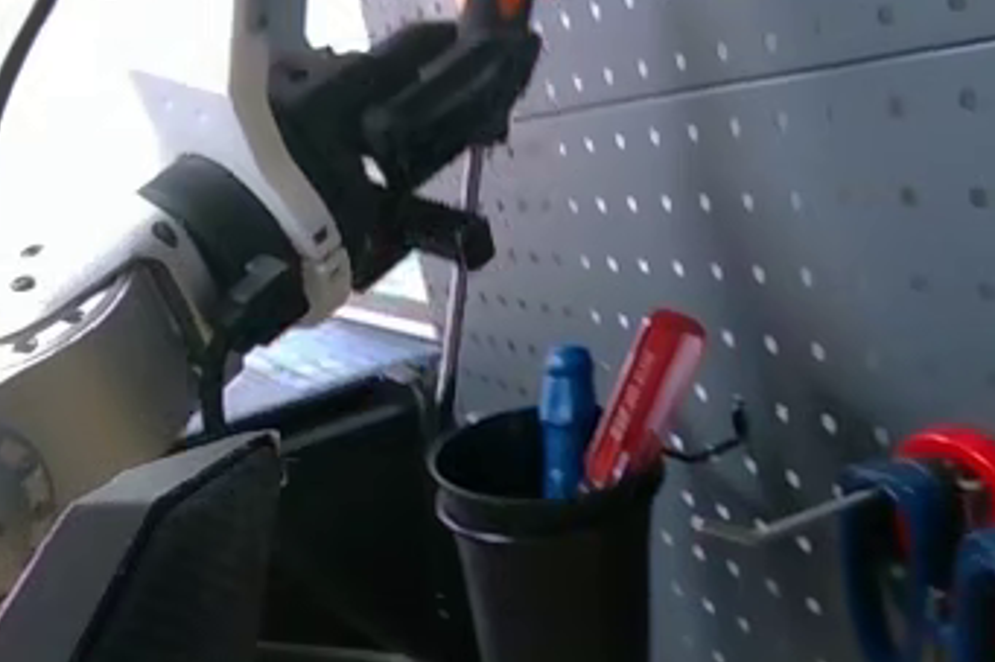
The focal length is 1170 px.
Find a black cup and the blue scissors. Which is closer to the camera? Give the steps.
Black cup: pixel (555, 570), depth ≈ 39.5 cm
Blue scissors: pixel (932, 570), depth ≈ 30.5 cm
Depths: 30.5 < 39.5
Answer: blue scissors
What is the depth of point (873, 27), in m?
0.298
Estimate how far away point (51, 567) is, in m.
0.077
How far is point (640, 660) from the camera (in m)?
0.433
